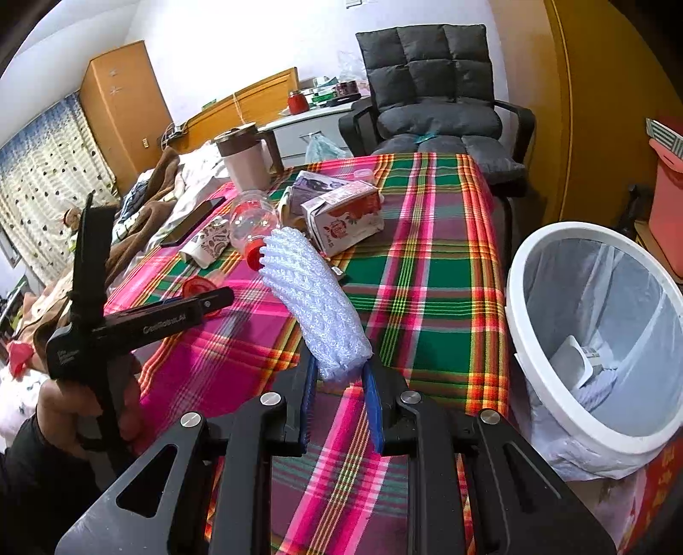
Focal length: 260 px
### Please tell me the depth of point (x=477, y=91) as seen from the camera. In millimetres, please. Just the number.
565

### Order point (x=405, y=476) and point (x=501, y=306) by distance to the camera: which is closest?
point (x=405, y=476)

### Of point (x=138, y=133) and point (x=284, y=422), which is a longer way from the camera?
point (x=138, y=133)

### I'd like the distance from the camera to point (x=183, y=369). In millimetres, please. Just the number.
199

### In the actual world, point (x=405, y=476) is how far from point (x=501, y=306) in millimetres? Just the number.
134

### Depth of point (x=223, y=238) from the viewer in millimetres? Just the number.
340

